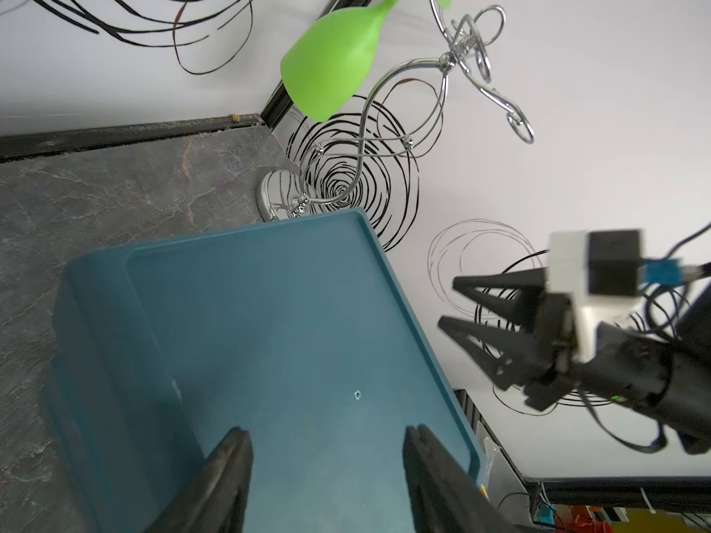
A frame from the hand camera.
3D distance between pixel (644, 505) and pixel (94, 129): 112 centimetres
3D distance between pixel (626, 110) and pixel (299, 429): 57 centimetres
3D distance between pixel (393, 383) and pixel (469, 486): 12 centimetres
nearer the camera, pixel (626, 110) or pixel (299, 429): pixel (299, 429)
